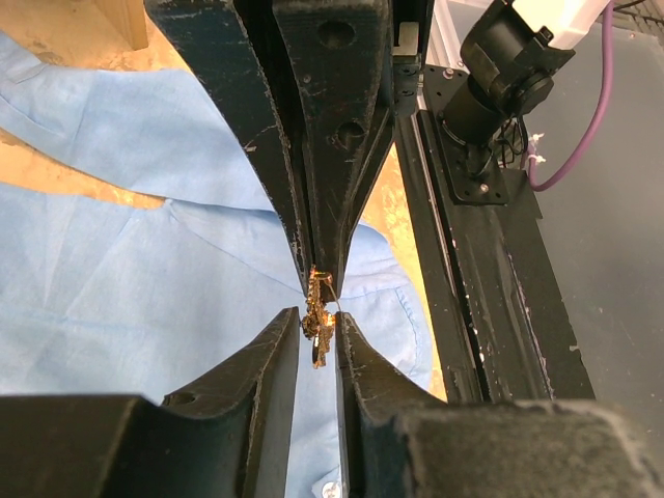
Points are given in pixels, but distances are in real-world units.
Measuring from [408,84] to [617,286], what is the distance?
0.424 m

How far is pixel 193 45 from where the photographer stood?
94mm

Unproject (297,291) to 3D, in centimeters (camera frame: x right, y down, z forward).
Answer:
(-3.4, 3.2, 33.4)

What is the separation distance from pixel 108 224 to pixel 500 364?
1.154ft

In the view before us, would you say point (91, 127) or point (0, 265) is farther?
point (91, 127)

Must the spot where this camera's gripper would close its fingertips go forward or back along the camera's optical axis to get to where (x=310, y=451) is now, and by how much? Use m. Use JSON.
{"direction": "forward", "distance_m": 0.110}

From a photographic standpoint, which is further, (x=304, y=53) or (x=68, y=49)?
(x=68, y=49)

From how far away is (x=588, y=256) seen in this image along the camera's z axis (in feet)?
1.470

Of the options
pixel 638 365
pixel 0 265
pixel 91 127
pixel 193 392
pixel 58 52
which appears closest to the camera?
pixel 193 392

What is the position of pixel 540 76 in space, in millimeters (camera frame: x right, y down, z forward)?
(178, -156, 354)

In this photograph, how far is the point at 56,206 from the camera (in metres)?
0.307

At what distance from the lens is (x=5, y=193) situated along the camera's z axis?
0.299 m

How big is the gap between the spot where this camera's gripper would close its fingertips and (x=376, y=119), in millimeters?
77

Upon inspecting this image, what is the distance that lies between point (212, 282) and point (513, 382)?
10.80 inches

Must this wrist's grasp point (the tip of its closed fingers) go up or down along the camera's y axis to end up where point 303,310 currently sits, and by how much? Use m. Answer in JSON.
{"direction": "down", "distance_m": 0.023}

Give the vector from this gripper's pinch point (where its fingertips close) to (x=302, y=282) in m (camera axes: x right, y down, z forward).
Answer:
(-0.006, -0.012, 0.014)

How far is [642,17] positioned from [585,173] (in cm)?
49.4

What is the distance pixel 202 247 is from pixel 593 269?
40.9 centimetres

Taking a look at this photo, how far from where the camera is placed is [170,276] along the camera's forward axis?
12.15 inches

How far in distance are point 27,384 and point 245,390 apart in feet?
0.768

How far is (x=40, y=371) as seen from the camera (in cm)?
24.5

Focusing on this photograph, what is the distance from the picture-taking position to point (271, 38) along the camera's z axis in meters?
0.099

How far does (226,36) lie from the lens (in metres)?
0.090

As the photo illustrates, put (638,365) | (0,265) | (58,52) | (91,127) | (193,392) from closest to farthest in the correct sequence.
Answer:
(193,392) → (0,265) → (91,127) → (58,52) → (638,365)

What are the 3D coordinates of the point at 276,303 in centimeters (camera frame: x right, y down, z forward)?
(-5.0, 4.1, 32.3)

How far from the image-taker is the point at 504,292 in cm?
39.8
